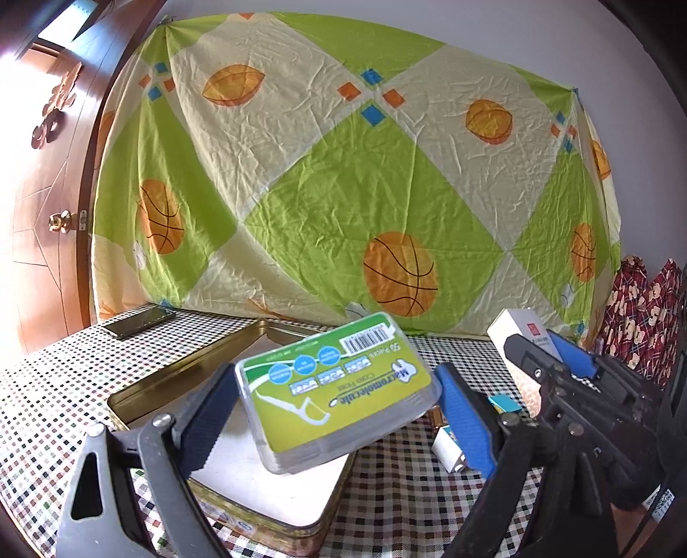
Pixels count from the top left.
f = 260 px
Seen from the camera, which is farther off, the tilted floss box at (x=338, y=399) or the tin at (x=180, y=378)?
A: the tilted floss box B: the tin
B
Please report the distance between the lens and pixel (x=376, y=494).
A: 0.03 metres B: 0.09 metres C: 0.17 metres D: 0.05 metres
C
What's the z-distance of pixel (x=285, y=326) from the camera?
A: 0.40 metres B: 0.13 metres C: 0.22 metres
A
What distance separates pixel (x=336, y=356) from the camera?
A: 0.11 metres B: 0.24 metres C: 0.36 metres D: 0.16 metres
A
How far is pixel (x=424, y=209) from where the picture was taken?
A: 0.22 metres B: 0.94 metres C: 0.46 metres D: 1.92 metres
C
In this picture, how far from the camera is pixel (x=479, y=211)?
A: 0.46 metres B: 0.78 metres
A
Looking at this photo, what's the depth of pixel (x=360, y=111)?
A: 1.76 metres B: 3.63 metres C: 0.86 metres D: 0.42 metres
D
Depth reading at pixel (x=377, y=222)?
A: 0.46 metres B: 0.25 metres C: 0.86 metres D: 1.60 metres
A
